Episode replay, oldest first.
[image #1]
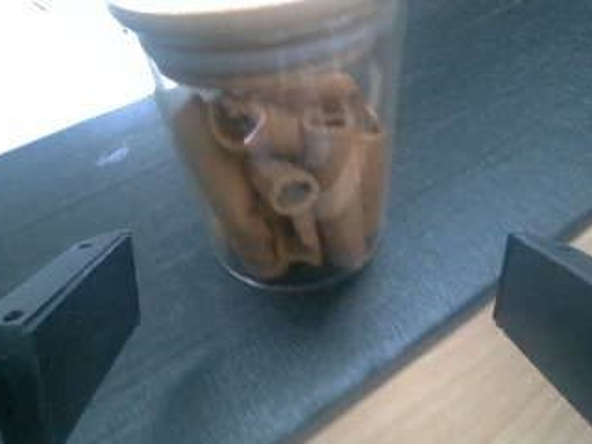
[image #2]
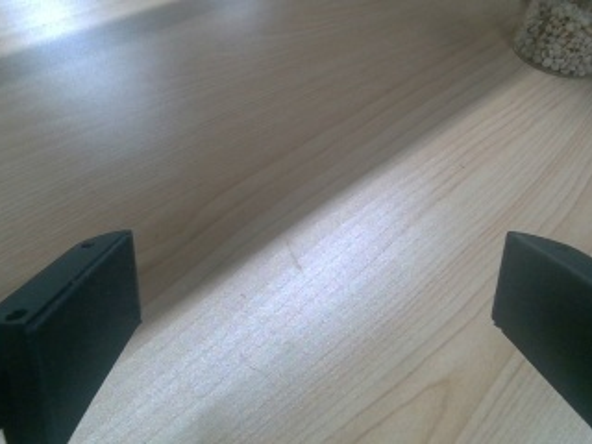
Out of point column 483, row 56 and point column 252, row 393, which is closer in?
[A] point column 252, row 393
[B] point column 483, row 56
[A] point column 252, row 393
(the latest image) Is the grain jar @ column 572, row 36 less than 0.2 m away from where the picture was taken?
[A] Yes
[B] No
[B] No
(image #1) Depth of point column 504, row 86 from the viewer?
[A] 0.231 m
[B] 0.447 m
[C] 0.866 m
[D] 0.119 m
[A] 0.231 m
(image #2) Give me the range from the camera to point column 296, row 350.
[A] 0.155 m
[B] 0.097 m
[A] 0.155 m
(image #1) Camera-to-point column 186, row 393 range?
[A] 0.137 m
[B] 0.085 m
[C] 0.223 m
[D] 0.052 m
[A] 0.137 m
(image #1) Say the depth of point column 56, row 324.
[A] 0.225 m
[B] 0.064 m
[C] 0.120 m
[B] 0.064 m
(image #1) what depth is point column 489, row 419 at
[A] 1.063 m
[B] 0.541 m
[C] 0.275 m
[C] 0.275 m
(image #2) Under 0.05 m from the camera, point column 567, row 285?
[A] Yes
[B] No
[B] No
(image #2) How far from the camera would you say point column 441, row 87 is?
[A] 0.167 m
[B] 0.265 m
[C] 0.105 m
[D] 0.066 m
[B] 0.265 m
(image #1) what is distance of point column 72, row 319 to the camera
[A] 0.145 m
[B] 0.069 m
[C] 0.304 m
[B] 0.069 m
